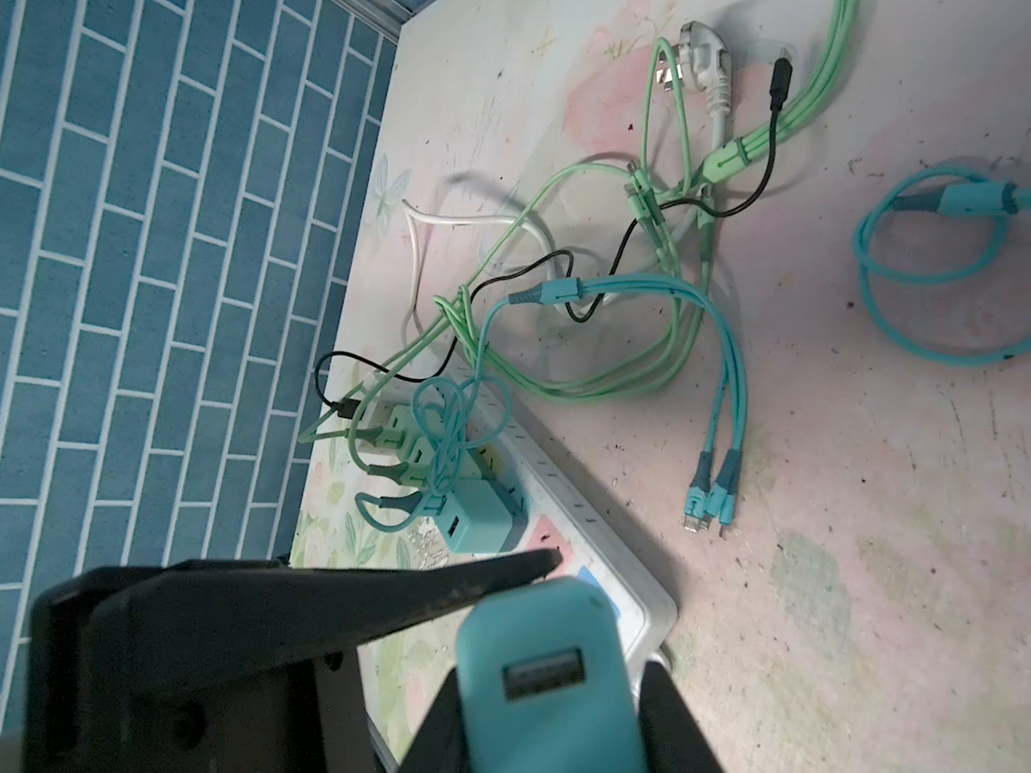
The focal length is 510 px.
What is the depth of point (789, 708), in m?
0.225
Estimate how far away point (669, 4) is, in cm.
33.4
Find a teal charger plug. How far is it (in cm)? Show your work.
Position in the image: (551, 724)
Edge pixels: (463, 721), (632, 700)
Size in pixels = √((632 - 463)² + (721 - 700)²) = 170 px
Physical size ≈ 2.5 cm
Distance from the camera = focal length · physical size / size in pixels = 510 · 2.5 / 170 = 7.5 cm
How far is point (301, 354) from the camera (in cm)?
71.5
